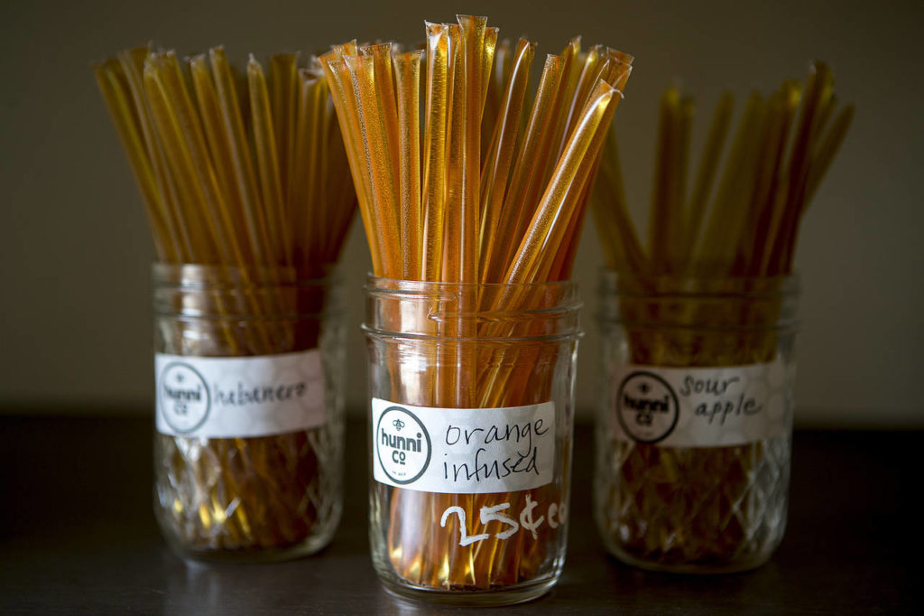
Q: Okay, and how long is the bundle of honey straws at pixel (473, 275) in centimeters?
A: 18.4 cm
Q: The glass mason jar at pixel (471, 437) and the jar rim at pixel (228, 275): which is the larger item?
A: the glass mason jar
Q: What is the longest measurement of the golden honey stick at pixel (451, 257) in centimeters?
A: 18.0 cm
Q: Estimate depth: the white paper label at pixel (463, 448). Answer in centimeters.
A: 40.0 cm
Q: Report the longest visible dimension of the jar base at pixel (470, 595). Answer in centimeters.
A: 5.5 cm
